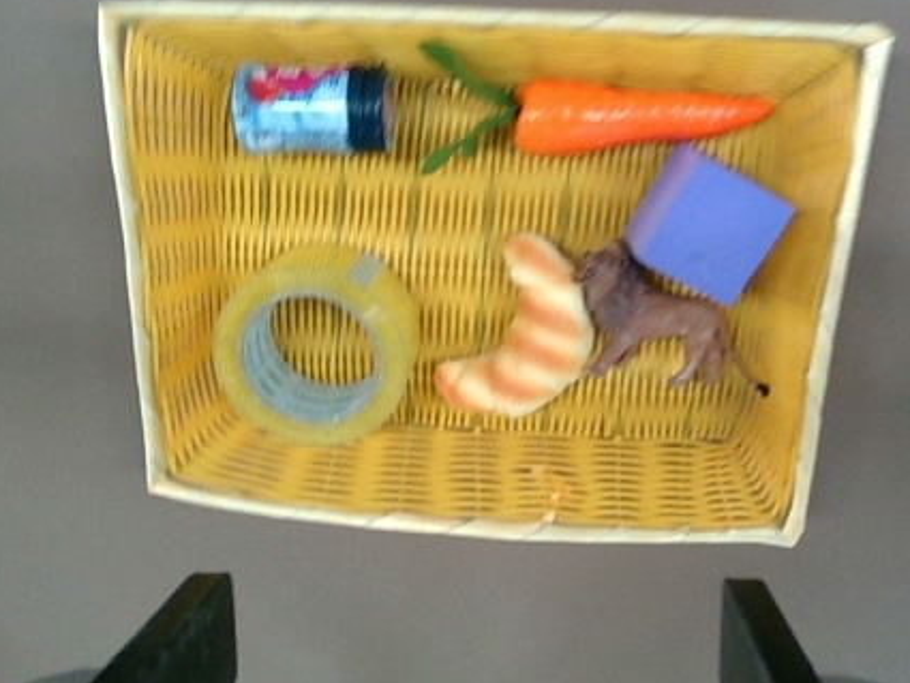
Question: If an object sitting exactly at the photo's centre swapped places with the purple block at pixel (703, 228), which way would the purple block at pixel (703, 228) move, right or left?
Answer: left

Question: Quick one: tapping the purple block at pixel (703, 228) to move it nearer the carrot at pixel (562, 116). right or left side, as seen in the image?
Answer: right

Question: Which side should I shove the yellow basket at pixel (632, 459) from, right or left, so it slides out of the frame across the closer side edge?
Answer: left

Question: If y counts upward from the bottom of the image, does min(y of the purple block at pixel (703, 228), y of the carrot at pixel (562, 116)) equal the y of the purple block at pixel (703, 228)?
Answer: yes

